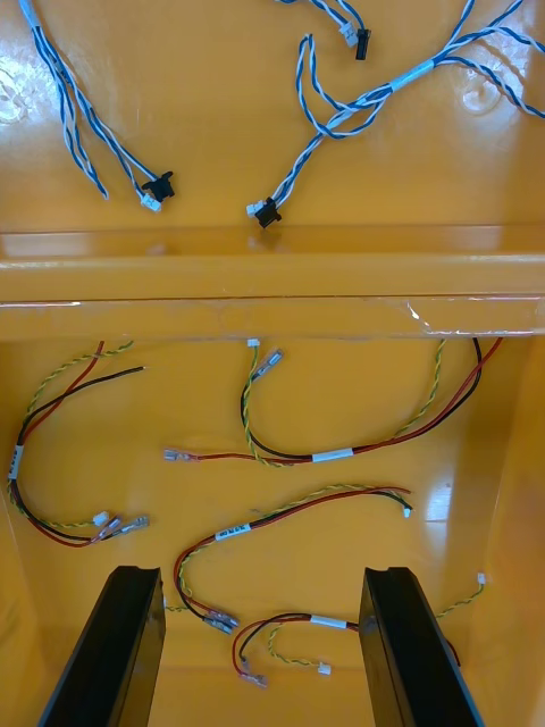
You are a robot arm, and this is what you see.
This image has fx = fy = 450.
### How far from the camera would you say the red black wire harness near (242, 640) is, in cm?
31.0 cm.

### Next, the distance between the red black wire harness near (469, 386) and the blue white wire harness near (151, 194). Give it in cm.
18.9 cm.

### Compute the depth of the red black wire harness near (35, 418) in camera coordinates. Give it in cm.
25.0 cm.

